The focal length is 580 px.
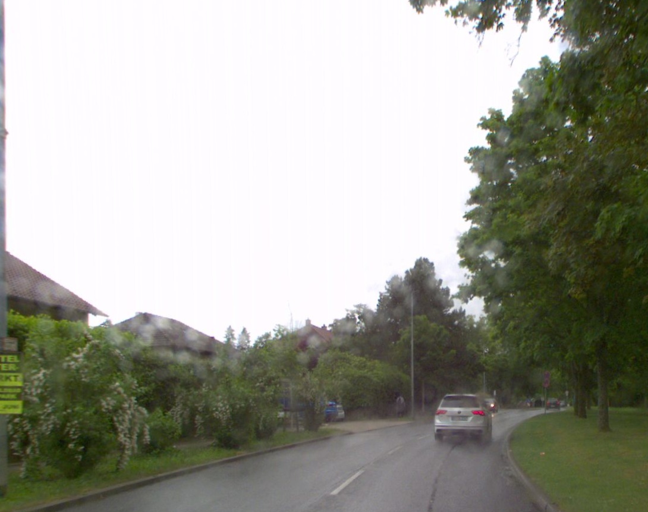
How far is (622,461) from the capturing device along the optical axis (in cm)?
1066

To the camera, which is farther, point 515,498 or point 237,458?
point 237,458

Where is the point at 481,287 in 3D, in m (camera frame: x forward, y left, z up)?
(17.55, -4.92, -0.94)

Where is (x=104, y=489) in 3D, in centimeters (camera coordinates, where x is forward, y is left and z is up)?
(876, 335, -353)

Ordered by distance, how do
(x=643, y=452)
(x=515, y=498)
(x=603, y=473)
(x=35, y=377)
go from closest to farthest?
(x=515, y=498) → (x=603, y=473) → (x=35, y=377) → (x=643, y=452)

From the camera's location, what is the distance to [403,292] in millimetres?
50690

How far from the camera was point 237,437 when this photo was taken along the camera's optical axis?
15.5 metres

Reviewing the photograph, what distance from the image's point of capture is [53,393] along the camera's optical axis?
33.9 feet

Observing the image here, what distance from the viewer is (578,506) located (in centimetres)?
644

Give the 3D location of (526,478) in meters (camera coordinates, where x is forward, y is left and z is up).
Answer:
(9.04, -3.50, -3.71)

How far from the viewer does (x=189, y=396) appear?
1602cm

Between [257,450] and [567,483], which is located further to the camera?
[257,450]

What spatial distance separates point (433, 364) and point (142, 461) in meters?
31.5

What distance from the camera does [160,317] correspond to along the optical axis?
5004 centimetres

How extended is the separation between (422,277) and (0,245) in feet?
147

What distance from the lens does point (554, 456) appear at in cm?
1182

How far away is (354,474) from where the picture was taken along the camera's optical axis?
10.7m

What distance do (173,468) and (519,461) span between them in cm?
716

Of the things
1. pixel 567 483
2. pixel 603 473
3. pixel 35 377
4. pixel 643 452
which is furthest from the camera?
pixel 643 452

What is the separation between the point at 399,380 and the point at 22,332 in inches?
1292

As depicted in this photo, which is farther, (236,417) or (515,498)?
(236,417)

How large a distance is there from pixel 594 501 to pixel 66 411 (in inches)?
334

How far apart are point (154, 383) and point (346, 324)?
37.7 metres
